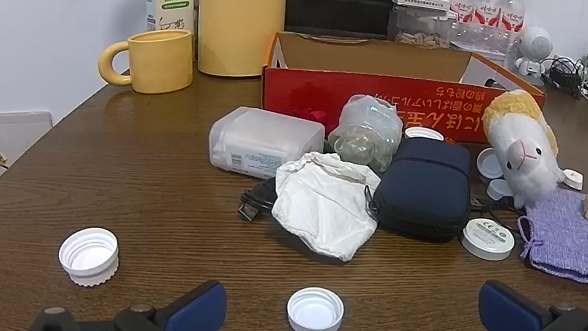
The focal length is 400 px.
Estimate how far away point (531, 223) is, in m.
0.293
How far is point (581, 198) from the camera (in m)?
0.355
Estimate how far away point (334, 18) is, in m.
0.678
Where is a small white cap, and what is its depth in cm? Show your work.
Pixel: (315, 312)
Edges: (287, 313), (343, 313)
Apparent size = 343 − 287 = 56 px
Actual size ≈ 3.0 cm
Depth = focal length × actual size / apparent size = 400 × 3.0 / 56 = 21.4 cm
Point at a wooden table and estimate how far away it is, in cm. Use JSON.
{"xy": [90, 160], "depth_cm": 32.4}
